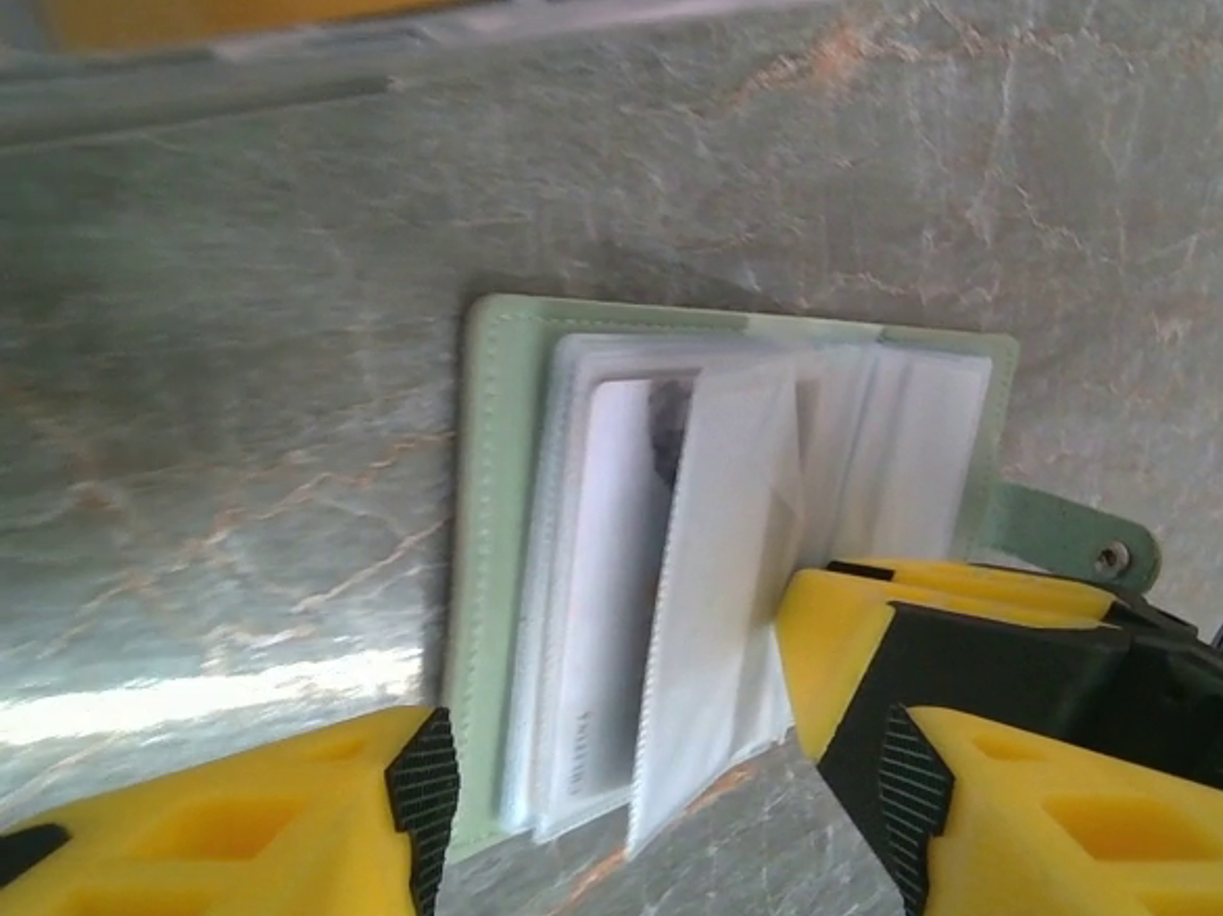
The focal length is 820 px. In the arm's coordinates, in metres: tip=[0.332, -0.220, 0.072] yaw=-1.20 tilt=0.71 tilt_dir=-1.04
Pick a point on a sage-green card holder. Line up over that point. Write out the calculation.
Sage-green card holder: at (1032, 526)
Spot straight below the gripper: (439, 557)
Gap right in the picture ≈ 0.169 m
Gap up in the picture ≈ -0.042 m (measured in the arm's xy plane; from this camera angle, the point appears above the landing spot)
Picture right, in the arm's axes = (cos(yaw), sin(yaw)) = (cos(-1.20), sin(-1.20)) = (0.362, -0.932)
Picture up, in the arm's axes = (-sin(yaw), cos(yaw)) = (0.932, 0.362)
Move = gap right × picture right + gap up × picture up = 0.169 × (0.362, -0.932) + (-0.042) × (0.932, 0.362) = (0.022, -0.173) m
Target = tip + move = (0.332, -0.220) + (0.022, -0.173) = (0.354, -0.393) m
Distance to move = √(0.022² + (-0.173)²) = 0.174 m
Lined up already (within 0.02 m)? 0.174 ≥ 0.02, so no
